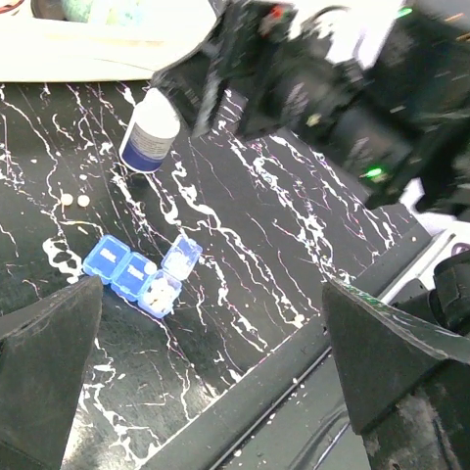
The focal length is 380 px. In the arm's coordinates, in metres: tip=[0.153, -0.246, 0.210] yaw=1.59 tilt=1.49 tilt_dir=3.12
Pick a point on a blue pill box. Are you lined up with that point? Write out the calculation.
Blue pill box: at (107, 258)
Going straight down, the gripper lands at: (97, 396)
Offset right in the picture ~ -0.016 m (measured in the arm's xy plane; from this camera angle, the point appears right of the landing spot)
Offset up in the picture ~ 0.108 m
Picture right, in the arm's axes = (cos(yaw), sin(yaw)) = (cos(1.59), sin(1.59)) = (-0.019, 1.000)
Picture up, in the arm's axes = (-sin(yaw), cos(yaw)) = (-1.000, -0.019)
Move = offset right * picture right + offset up * picture up = -0.016 * (-0.019, 1.000) + 0.108 * (-1.000, -0.019) = (-0.108, -0.018) m
New position = tip + move = (0.153, -0.246) + (-0.108, -0.018) = (0.045, -0.264) m
Distance to move = sqrt((-0.108)**2 + (-0.018)**2) = 0.109 m
Lined up (within 0.02 m)? 0.109 >= 0.02, so no
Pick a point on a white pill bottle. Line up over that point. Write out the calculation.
White pill bottle: at (154, 124)
Going straight down, the gripper lands at: (97, 396)
Offset right in the picture ~ -0.004 m
Offset up in the picture ~ 0.243 m
Picture right, in the arm's axes = (cos(yaw), sin(yaw)) = (cos(1.59), sin(1.59)) = (-0.019, 1.000)
Picture up, in the arm's axes = (-sin(yaw), cos(yaw)) = (-1.000, -0.019)
Move = offset right * picture right + offset up * picture up = -0.004 * (-0.019, 1.000) + 0.243 * (-1.000, -0.019) = (-0.243, -0.009) m
New position = tip + move = (0.153, -0.246) + (-0.243, -0.009) = (-0.090, -0.255) m
Distance to move = sqrt((-0.243)**2 + (-0.009)**2) = 0.243 m
Already lined up (within 0.02 m)? 0.243 >= 0.02, so no
